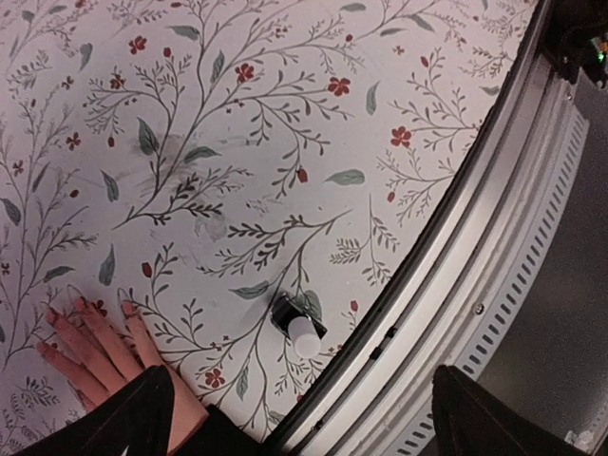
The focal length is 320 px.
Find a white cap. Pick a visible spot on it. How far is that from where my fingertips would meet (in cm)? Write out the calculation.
Where the fingertips would meet: pixel (302, 387), depth ≈ 9.4 cm
White cap: pixel (302, 334), depth ≈ 18.1 cm
Forward = object depth - fingertip depth = 18.1 - 9.4 = 8.7 cm
Right of the fingertips ≈ 0.0 cm
Down from the fingertips ≈ 1.3 cm
Distance = sqrt(forward^2 + right^2 + down^2) = sqrt(8.7^2 + 0.0^2 + 1.3^2) = 8.8 cm
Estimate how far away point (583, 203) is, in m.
0.277
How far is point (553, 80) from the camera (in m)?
0.273
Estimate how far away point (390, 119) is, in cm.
24.1
